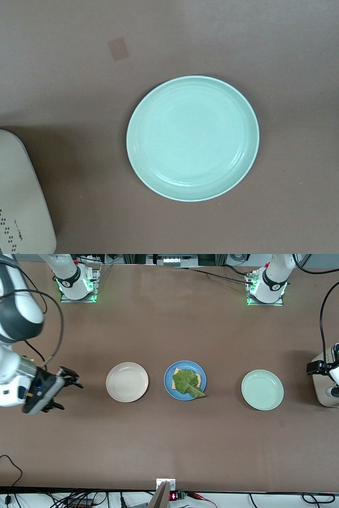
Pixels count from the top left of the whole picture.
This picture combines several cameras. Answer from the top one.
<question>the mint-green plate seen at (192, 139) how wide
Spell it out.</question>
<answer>Eight inches</answer>
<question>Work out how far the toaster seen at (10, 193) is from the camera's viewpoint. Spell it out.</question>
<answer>Seventeen inches</answer>
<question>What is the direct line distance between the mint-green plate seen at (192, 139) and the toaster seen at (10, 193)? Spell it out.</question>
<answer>Eleven inches</answer>
